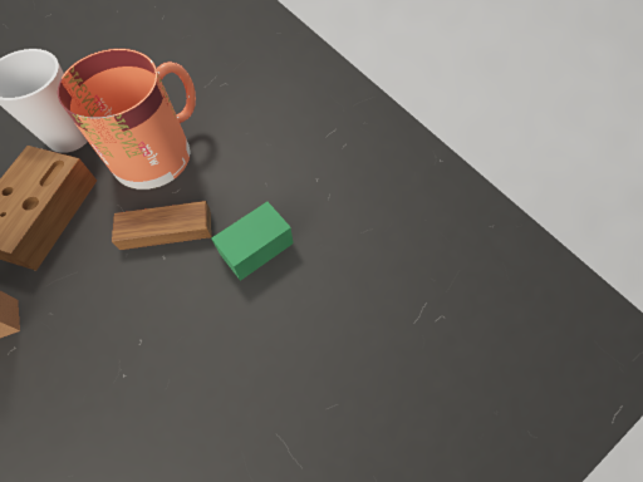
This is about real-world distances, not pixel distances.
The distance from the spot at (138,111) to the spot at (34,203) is 156 mm.
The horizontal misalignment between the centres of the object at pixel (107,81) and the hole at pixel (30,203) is 128 mm.
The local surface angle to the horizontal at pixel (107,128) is 90 deg.
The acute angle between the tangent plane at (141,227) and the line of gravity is 90 deg.
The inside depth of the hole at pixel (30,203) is 8 mm.
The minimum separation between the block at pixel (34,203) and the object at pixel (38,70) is 19 mm.
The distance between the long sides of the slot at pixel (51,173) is 13 mm.
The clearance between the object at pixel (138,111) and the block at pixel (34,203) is 19 mm.
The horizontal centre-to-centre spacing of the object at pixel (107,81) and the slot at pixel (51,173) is 96 mm.
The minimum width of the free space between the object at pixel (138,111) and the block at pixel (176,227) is 41 mm.
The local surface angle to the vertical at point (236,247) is 90 deg.
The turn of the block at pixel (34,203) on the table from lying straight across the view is 73 deg.
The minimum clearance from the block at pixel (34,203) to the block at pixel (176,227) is 57 mm.
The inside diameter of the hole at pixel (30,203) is 16 mm.
